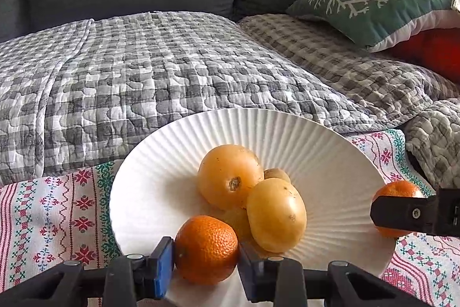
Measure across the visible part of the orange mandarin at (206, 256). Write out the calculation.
Physical size ≈ 3.6 cm
Edges: (206, 216), (206, 285)
Size in the image = 285 - 216 = 69 px
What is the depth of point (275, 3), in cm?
65.5
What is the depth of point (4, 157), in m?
0.234
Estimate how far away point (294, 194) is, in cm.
18.7
